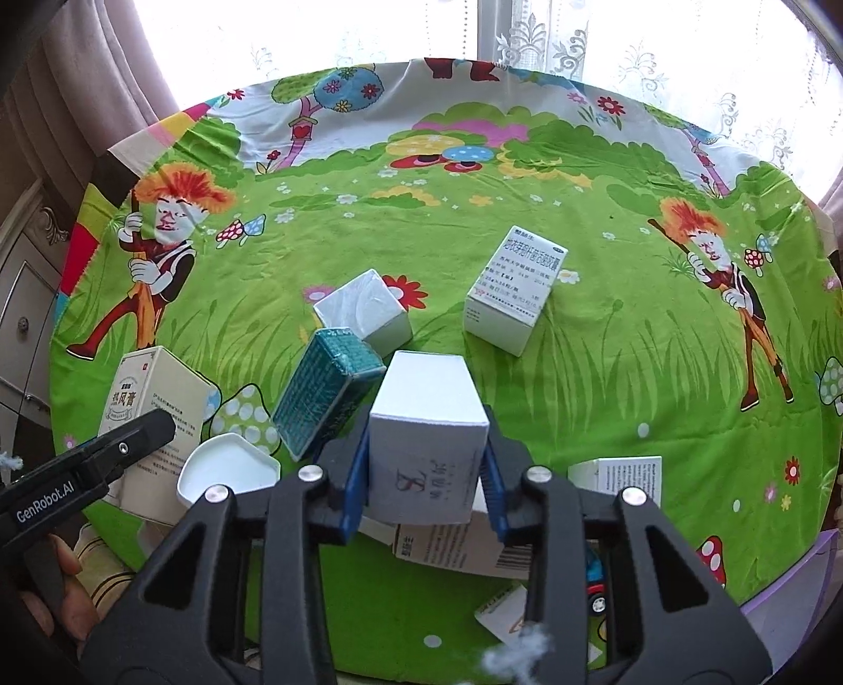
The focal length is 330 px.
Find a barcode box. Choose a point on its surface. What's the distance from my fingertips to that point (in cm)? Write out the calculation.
Where the fingertips would meet: pixel (429, 416), depth ≈ 12.9 cm
Barcode box: pixel (505, 303), depth ≈ 17.0 cm
Ahead = object depth − fingertip depth = 17.0 − 12.9 = 4.1 cm
Right of the fingertips ≈ 4.1 cm
Down from the fingertips ≈ -4.9 cm
Distance = √(ahead² + right² + down²) = √(4.1² + 4.1² + (-4.9)²) = 7.6 cm
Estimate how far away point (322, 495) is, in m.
0.07
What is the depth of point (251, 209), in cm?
29.0
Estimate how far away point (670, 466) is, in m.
0.15
